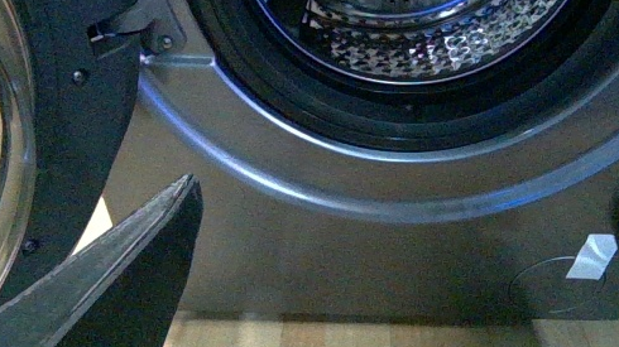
Q1. Is the washing machine at <369, 220> inside 60 cm of the manipulator's finger tips? Reply YES or NO.
A1. YES

